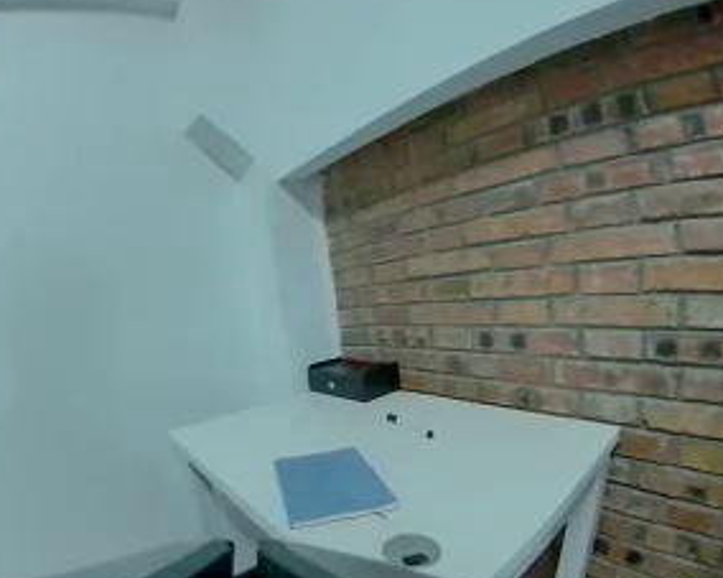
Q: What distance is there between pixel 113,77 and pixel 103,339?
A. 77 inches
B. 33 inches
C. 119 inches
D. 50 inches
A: B.
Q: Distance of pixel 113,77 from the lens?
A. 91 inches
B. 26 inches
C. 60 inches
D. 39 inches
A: D.
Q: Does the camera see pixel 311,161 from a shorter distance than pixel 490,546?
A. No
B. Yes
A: A.
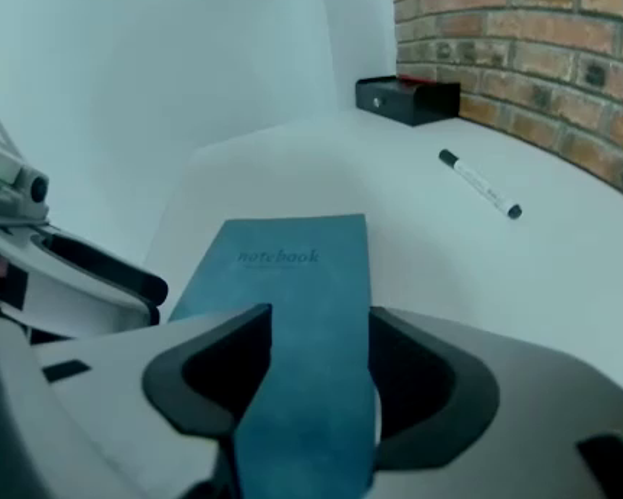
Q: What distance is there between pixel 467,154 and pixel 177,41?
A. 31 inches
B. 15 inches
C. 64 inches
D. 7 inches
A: A.
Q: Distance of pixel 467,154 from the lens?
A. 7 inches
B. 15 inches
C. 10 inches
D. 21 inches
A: C.
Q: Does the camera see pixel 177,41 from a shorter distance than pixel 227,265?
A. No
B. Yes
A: A.
